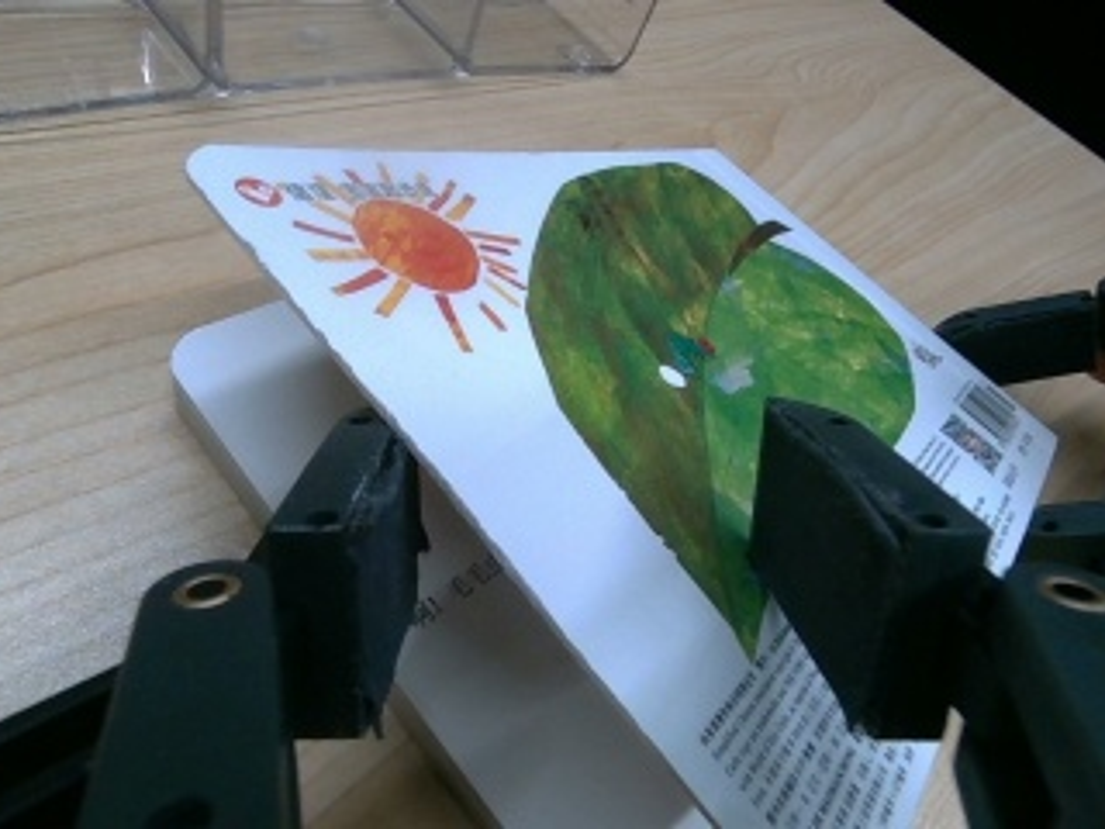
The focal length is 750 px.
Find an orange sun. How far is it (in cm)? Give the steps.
Location: (436, 257)
Opposite edges: (313, 200), (516, 294)
Apparent span = sqrt((516 - 313)^2 + (294 - 200)^2) = 224 px
Physical span: about 3.4 cm
Depth = focal length * physical span / apparent span = 750 * 3.4 / 224 = 11.4 cm
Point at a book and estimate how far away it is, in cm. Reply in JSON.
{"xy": [568, 305], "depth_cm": 12.8}
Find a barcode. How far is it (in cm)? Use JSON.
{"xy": [989, 405], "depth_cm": 18.6}
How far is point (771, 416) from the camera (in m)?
0.093
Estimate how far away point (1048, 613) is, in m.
0.060
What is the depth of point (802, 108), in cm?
32.0
